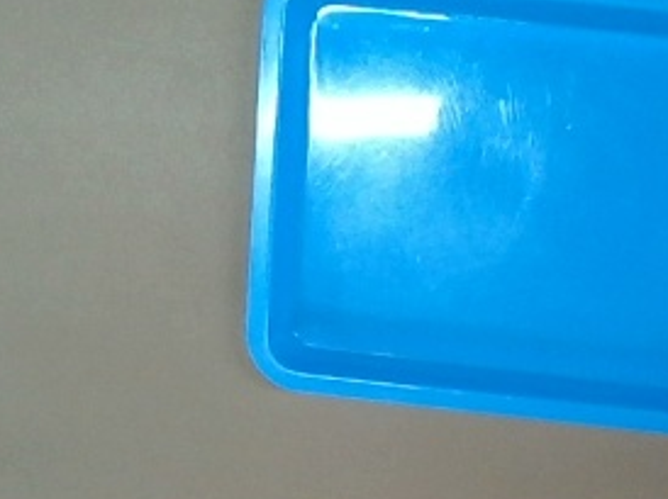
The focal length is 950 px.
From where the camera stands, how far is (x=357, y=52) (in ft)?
2.00

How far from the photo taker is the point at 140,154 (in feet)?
2.11

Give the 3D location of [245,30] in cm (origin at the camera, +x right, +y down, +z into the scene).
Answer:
(-5.1, -13.3, 62.5)

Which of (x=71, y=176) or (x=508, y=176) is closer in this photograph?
(x=508, y=176)

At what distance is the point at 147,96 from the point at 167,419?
209 millimetres

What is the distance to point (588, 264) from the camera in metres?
0.59

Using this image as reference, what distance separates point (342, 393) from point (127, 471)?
0.17 metres

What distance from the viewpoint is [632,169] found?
0.58 m

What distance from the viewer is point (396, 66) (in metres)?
0.60

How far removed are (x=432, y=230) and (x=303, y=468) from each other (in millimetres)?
182

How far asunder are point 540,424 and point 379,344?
0.386 feet

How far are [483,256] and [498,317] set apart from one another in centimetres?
4.0

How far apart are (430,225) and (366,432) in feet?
0.47

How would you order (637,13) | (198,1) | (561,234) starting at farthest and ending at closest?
(198,1)
(561,234)
(637,13)

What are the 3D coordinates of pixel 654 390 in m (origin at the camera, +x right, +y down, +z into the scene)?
(0.203, 0.089, 0.576)

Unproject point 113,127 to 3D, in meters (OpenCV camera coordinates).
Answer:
(-0.135, -0.074, 0.647)

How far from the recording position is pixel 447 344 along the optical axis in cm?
60.9

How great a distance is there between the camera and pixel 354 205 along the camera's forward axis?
0.62 meters

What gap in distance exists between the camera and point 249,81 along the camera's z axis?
0.63m

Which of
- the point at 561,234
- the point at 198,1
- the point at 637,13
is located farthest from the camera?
the point at 198,1

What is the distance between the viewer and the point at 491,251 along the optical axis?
1.968 feet

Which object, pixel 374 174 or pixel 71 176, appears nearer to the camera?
pixel 374 174

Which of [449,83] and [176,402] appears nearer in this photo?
[449,83]
